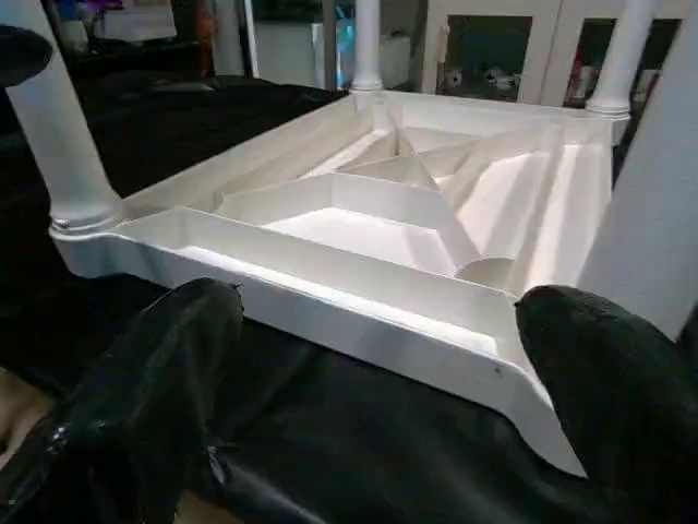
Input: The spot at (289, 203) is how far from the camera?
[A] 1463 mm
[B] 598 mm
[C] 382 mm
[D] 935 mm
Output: [C]
